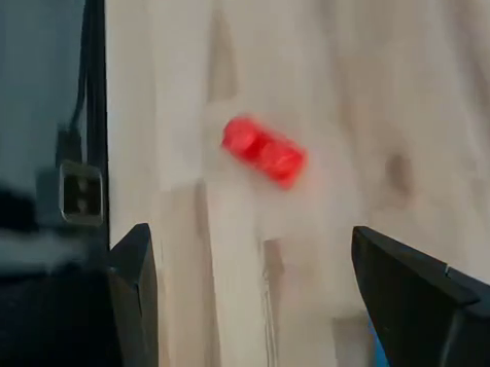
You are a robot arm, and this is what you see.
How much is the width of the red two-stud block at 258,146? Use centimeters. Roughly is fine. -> 3 centimeters
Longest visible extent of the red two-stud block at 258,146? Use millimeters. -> 66 millimeters
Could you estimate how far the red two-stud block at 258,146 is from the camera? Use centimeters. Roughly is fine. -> 25 centimeters
